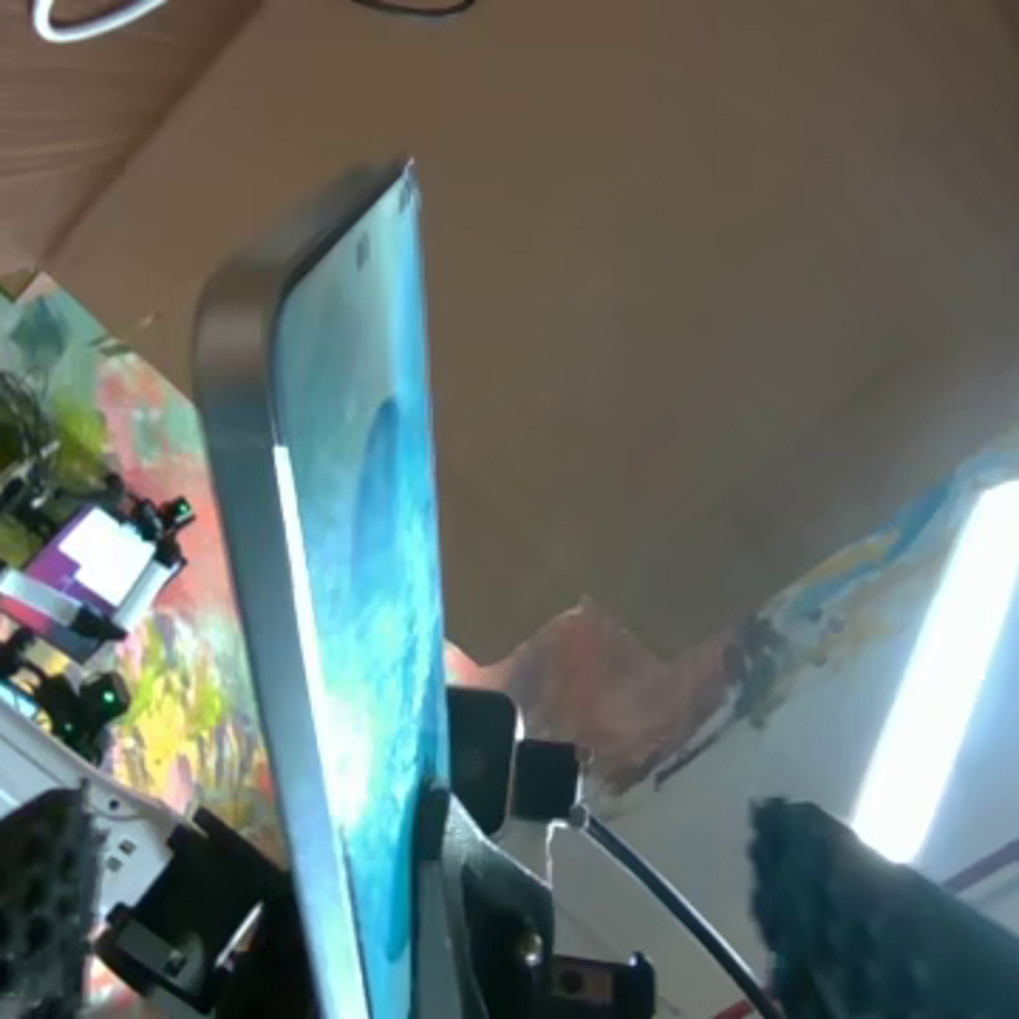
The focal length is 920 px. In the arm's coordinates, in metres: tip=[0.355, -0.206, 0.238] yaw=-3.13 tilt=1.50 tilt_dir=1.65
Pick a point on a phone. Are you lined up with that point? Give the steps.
Phone: at (312, 343)
Spot straight below the gripper: (248, 687)
Error right in the picture ≈ 0.027 m
Error up in the picture ≈ -0.008 m (measured in the arm's xy plane; from this camera angle, the point appears above the landing spot)
Picture right, in the arm's axes = (cos(yaw), sin(yaw)) = (cos(-3.13), sin(-3.13)) = (-1.000, -0.012)
Picture up, in the arm's axes = (-sin(yaw), cos(yaw)) = (0.012, -1.000)
Move = error right * picture right + error up * picture up = 0.027 * (-1.000, -0.012) + (-0.008) * (0.012, -1.000) = (-0.027, 0.008) m
Target = tip + move = (0.355, -0.206) + (-0.027, 0.008) = (0.328, -0.198) m
Length of the move = sqrt((-0.027)^2 + 0.008^2) = 0.028 m
Lined up (within 0.02 m)? 0.028 >= 0.02, so no
